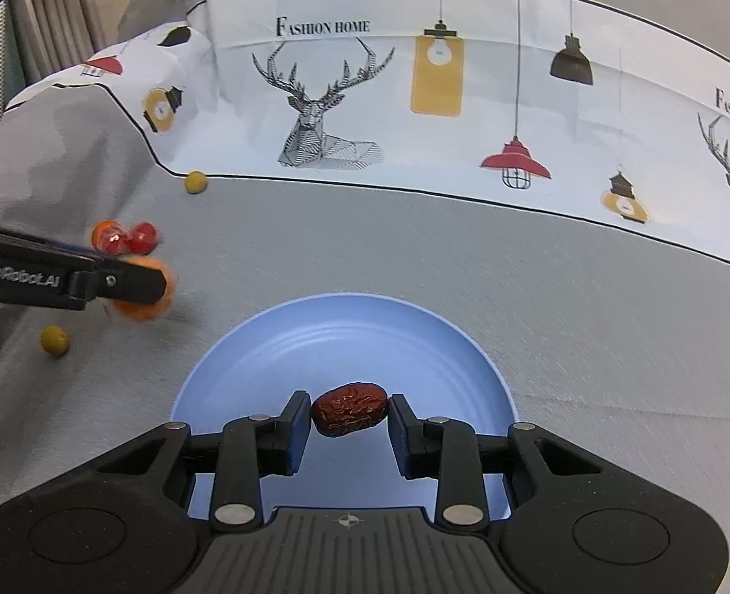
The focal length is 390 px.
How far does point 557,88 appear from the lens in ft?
1.215

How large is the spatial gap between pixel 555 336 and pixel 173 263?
32.7 centimetres

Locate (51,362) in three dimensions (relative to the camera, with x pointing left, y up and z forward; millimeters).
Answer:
(269, -54, 248)

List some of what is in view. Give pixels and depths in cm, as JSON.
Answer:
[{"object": "red date", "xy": [349, 408], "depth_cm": 13.9}]

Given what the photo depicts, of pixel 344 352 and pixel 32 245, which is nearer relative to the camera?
pixel 32 245

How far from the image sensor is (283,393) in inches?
9.13

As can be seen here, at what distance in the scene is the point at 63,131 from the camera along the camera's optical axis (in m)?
0.282

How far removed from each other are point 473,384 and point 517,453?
0.480ft

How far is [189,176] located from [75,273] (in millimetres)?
329

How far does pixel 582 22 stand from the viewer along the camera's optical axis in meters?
0.328

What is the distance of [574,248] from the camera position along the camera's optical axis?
31.9 cm

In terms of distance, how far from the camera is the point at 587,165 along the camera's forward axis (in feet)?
1.239

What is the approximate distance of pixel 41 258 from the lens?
0.089 metres

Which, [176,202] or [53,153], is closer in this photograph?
[53,153]

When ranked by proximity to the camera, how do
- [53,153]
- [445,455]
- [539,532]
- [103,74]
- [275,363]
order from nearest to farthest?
[539,532] → [445,455] → [275,363] → [53,153] → [103,74]

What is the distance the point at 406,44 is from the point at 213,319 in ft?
1.286

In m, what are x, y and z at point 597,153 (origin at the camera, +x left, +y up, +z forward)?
(-0.276, 0.172, 0.375)

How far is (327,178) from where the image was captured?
1.319ft
